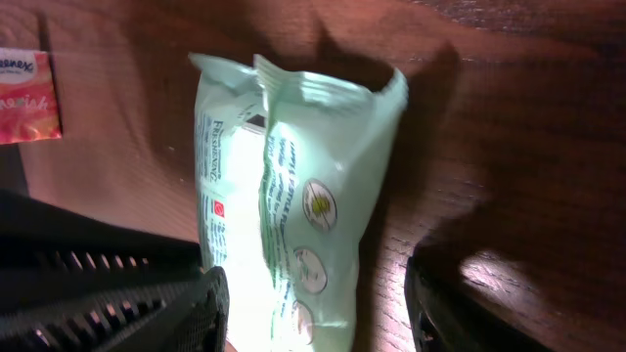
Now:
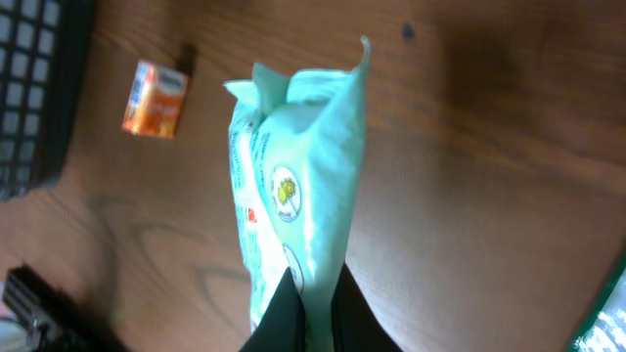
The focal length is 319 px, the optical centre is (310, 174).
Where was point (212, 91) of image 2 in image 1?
[66, 64]
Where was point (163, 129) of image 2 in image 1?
[34, 130]
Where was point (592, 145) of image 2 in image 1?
out of view
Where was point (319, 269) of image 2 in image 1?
moved
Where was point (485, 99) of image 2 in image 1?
out of view
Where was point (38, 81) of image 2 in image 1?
out of view
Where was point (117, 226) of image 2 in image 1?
hidden
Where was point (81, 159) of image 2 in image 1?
[32, 177]
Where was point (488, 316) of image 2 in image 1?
out of view
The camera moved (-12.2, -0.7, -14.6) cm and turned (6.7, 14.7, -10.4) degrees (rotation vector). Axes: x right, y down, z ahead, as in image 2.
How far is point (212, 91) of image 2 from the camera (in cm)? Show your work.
Match in image 1: (66, 64)
Lens distortion: small
Without the rotation = (66, 64) rotated by (-6.7, -14.7, 10.4) degrees = (-52, 22)
Parallax in x = -52 - 212 = -264 px
Pixels from centre = -52 - 310 = -362 px
Depth = (focal length · move right - pixels from centre · move ahead) / parallax = (319 · (-12.2) - (-362) · (-14.6)) / (-264) = (-3891.8 - 5285.2) / (-264) = -9177 / (-264) = 34.8 cm
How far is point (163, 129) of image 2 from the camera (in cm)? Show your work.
Match in image 1: (34, 130)
Lens distortion: small
Without the rotation = (34, 130) rotated by (-6.7, -14.7, 10.4) degrees = (-130, 87)
Parallax in x = -130 - 163 = -293 px
Pixels from centre = -130 - 310 = -440 px
Depth = (focal length · move right - pixels from centre · move ahead) / parallax = (319 · (-12.2) - (-440) · (-14.6)) / (-293) = (-3891.8 - 6424) / (-293) = -10315.8 / (-293) = 35.2 cm
